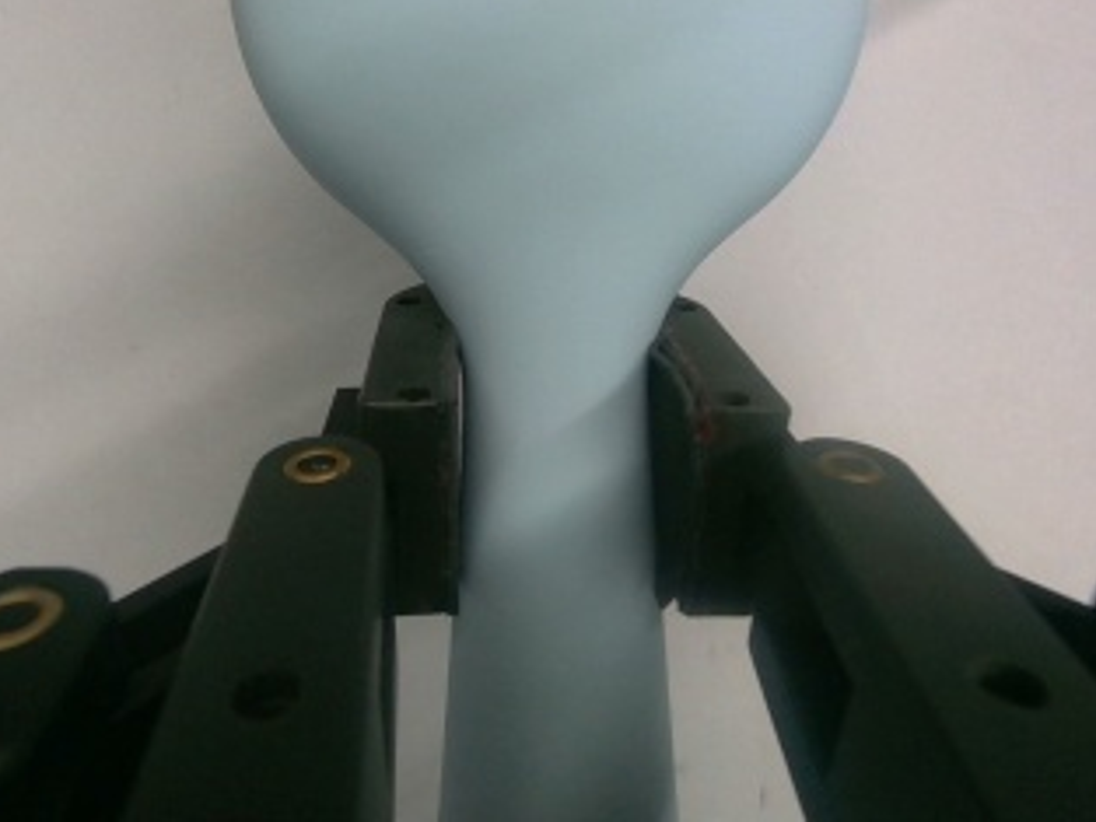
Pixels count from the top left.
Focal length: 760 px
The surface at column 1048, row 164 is 0.0 inches above the table.
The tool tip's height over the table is 1.7 inches.
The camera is 5.7 inches above the table.
